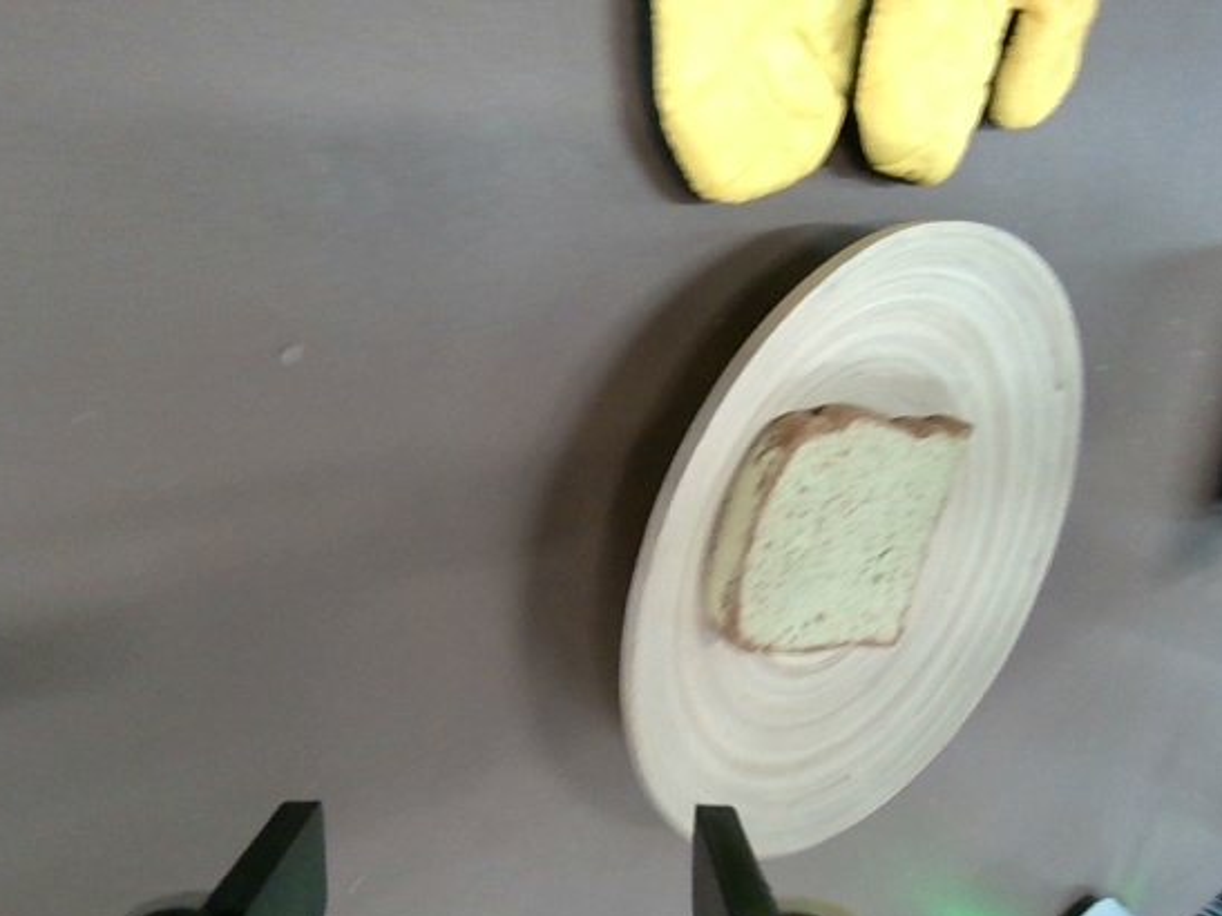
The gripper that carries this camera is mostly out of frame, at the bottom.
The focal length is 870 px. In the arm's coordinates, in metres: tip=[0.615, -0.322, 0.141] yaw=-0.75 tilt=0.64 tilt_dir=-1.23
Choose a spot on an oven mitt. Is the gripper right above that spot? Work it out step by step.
Oven mitt: pixel (749, 72)
Where the gripper would land: (277, 608)
Offset right in the image ≈ 0.173 m
Offset up in the image ≈ 0.160 m
Image right, in the arm's axes = (cos(yaw), sin(yaw)) = (cos(-0.75), sin(-0.75)) = (0.732, -0.682)
Image up, in the arm's axes = (-sin(yaw), cos(yaw)) = (0.682, 0.732)
Move = offset right × image right + offset up × image up = 0.173 × (0.732, -0.682) + 0.160 × (0.682, 0.732) = (0.236, -0.001) m
Target = tip + move = (0.615, -0.322) + (0.236, -0.001) = (0.851, -0.323) m
Length of the move = √(0.236² + (-0.001)²) = 0.236 m
Lined up (within 0.02 m)? 0.236 ≥ 0.02, so no
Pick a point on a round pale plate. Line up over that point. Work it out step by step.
Round pale plate: pixel (939, 318)
Where the gripper would land: (277, 608)
Offset right in the image ≈ 0.286 m
Offset up in the image ≈ 0.071 m
Image right, in the arm's axes = (cos(yaw), sin(yaw)) = (cos(-0.75), sin(-0.75)) = (0.732, -0.682)
Image up, in the arm's axes = (-sin(yaw), cos(yaw)) = (0.682, 0.732)
Move = offset right × image right + offset up × image up = 0.286 × (0.732, -0.682) + 0.071 × (0.682, 0.732) = (0.258, -0.143) m
Target = tip + move = (0.615, -0.322) + (0.258, -0.143) = (0.873, -0.465) m
Length of the move = √(0.258² + (-0.143)²) = 0.295 m
Already lined up (within 0.02 m)? 0.295 ≥ 0.02, so no
